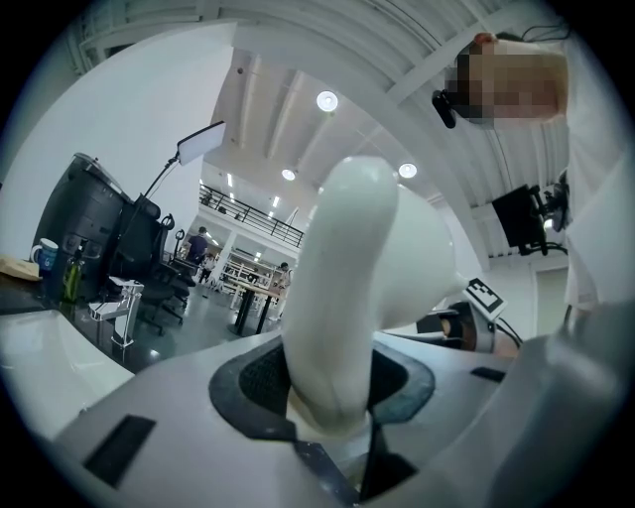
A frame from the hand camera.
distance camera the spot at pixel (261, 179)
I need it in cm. Roughly 556.5 centimetres from the viewpoint.
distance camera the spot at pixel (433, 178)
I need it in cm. Roughly 135.1 centimetres from the viewpoint.
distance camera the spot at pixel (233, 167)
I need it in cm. Roughly 508.8 centimetres from the viewpoint.
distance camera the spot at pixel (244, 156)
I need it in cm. Roughly 515.6 centimetres from the viewpoint.
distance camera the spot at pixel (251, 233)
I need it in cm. Roughly 517.9 centimetres from the viewpoint.
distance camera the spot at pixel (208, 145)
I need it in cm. Roughly 90.0 centimetres from the viewpoint.
